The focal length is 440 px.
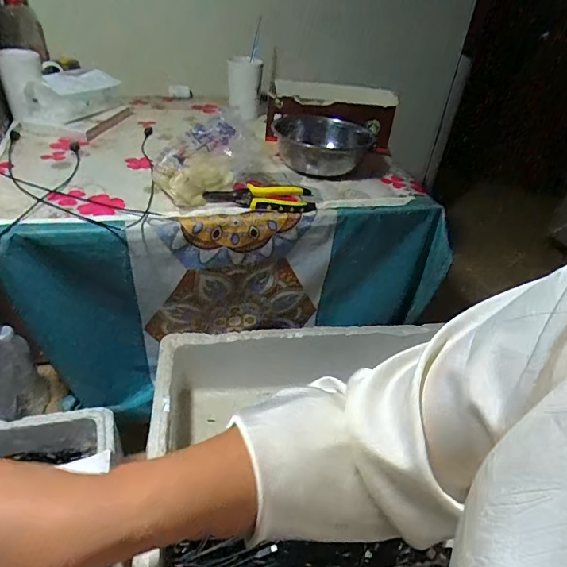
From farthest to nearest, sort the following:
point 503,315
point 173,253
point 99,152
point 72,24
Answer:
point 72,24 → point 99,152 → point 173,253 → point 503,315

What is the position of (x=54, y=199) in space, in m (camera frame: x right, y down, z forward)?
(-0.330, -0.121, 0.640)

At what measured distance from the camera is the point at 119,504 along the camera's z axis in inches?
9.36

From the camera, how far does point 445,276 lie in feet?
2.724

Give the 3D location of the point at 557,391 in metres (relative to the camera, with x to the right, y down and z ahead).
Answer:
(0.134, 0.053, 0.217)

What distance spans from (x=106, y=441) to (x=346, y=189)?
22.33 inches

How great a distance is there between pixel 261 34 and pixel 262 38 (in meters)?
0.015

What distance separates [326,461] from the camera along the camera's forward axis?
0.997 ft

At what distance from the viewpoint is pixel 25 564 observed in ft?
0.685

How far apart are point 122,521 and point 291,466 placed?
0.108m

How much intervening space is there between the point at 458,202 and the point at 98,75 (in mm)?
716

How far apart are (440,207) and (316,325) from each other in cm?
31.2

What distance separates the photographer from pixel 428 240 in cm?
79.0

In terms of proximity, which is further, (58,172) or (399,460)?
(58,172)

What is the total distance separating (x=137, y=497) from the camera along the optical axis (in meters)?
0.244

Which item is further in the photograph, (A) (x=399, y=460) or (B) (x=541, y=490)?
(A) (x=399, y=460)

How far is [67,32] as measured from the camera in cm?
105.0

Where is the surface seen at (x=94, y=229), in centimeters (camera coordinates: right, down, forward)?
(-25.5, -7.4, 60.0)

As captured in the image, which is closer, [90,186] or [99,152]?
[90,186]

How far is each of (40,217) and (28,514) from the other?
1.586 ft

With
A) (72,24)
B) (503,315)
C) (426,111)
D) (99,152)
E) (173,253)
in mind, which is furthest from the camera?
(72,24)

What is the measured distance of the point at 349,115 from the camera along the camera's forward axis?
0.835m

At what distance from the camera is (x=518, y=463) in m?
0.229
